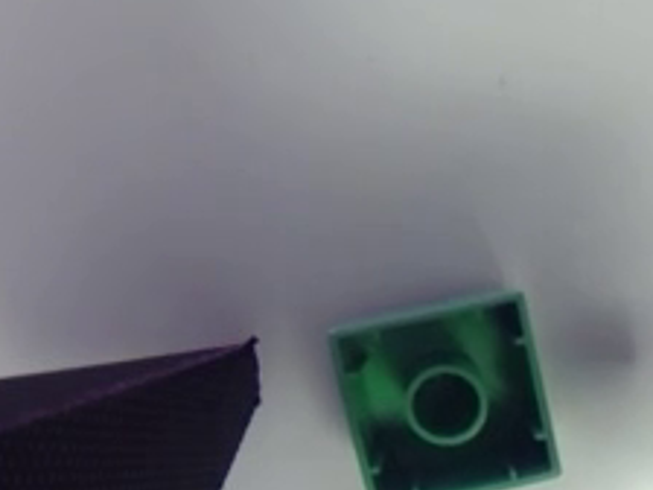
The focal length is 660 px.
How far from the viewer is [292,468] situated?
0.424 ft

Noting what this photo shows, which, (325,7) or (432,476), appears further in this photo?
(325,7)

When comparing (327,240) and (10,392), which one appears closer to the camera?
(10,392)

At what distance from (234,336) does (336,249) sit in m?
0.03

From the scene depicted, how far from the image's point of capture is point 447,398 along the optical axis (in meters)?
0.11

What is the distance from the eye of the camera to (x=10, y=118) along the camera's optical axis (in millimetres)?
143

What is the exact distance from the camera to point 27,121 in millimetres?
142

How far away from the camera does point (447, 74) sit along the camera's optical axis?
4.90 inches

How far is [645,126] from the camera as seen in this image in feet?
0.39

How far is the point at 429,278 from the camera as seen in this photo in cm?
12.5

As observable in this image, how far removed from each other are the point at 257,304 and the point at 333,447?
0.104 feet

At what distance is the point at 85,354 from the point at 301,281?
0.05m

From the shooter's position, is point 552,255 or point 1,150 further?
point 1,150

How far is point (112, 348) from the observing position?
13.7cm

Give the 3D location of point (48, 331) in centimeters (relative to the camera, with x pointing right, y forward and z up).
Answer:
(-6.3, 14.0, -2.0)

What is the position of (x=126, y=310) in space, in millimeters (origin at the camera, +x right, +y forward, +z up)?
(-43, 136, -14)

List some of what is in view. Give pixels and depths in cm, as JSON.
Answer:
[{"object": "dark green brick", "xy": [447, 401], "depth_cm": 10.9}]

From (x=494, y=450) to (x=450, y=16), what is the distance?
0.08m
